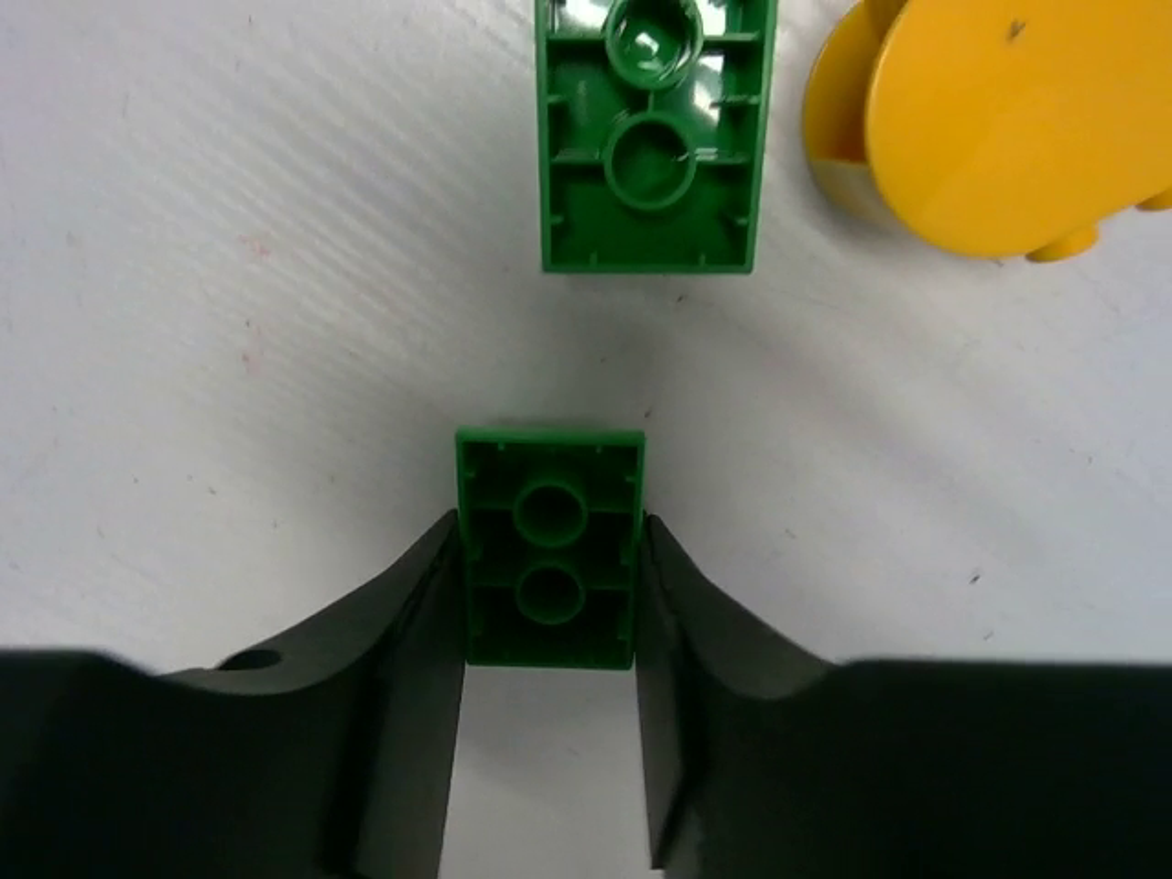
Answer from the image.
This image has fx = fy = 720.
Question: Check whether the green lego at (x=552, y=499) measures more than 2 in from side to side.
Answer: no

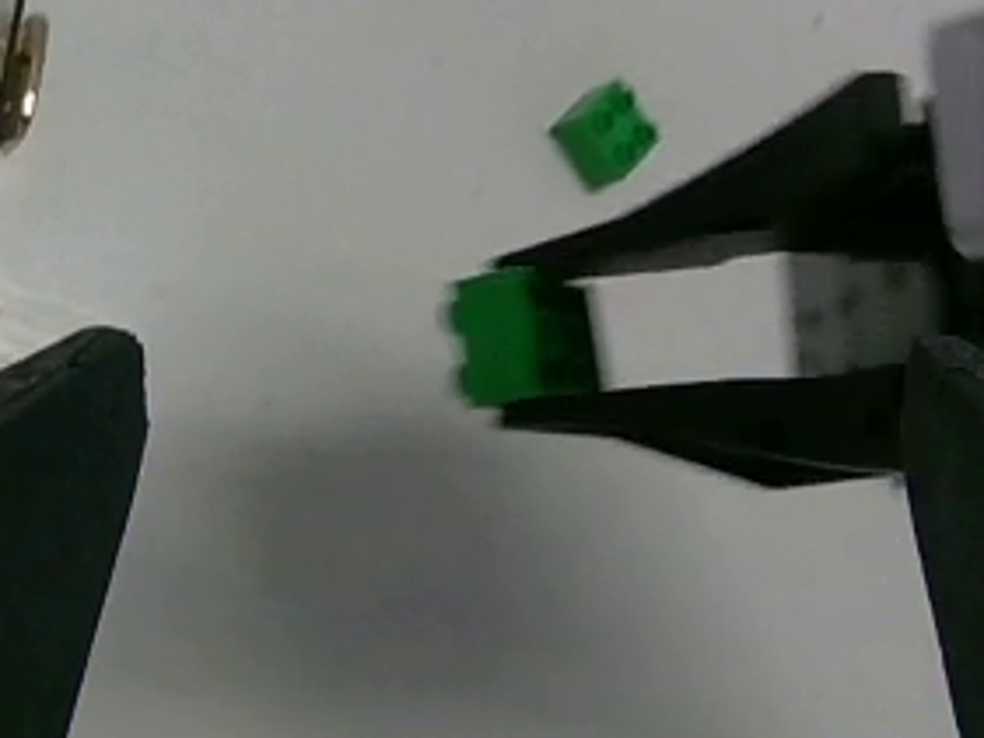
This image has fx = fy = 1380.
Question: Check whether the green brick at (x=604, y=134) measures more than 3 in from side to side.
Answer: no

